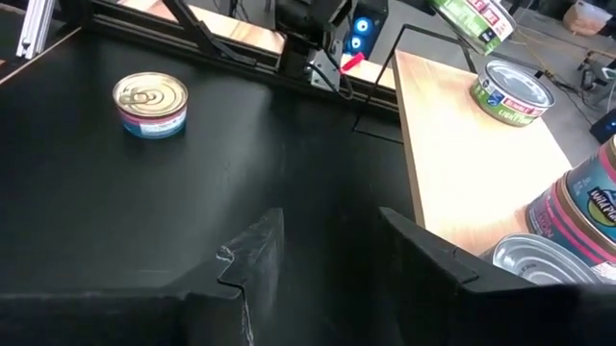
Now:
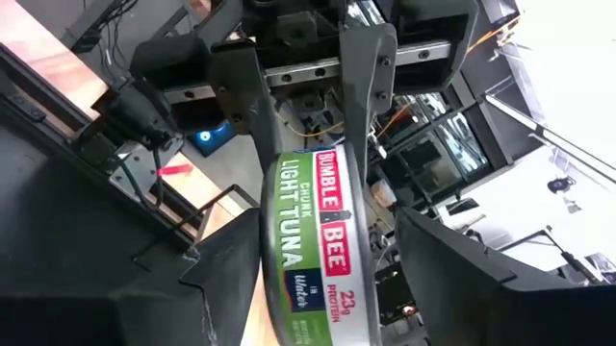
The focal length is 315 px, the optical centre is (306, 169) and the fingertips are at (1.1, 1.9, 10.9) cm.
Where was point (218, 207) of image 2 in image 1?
[399, 53]
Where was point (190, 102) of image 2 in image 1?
out of view
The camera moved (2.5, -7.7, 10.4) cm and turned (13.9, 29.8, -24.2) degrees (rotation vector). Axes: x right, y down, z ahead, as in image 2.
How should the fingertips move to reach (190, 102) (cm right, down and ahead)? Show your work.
Match in image 1: out of view, so can't triangulate
Depth: about 19.8 cm
Right of the camera = (x - centre x) * depth / focal length = (190 - 306) * 19.8 / 315 = -7.3 cm
Down from the camera = (y - centre y) * depth / focal length = (102 - 169) * 19.8 / 315 = -4.2 cm
Offset = (right, down, depth) - fingertips = (-7.3, -4.2, 19.8) - (1.1, 1.9, 10.9) = (-8.4, -6.1, 8.9) cm
If I closed now, would that point be between the fingertips? no
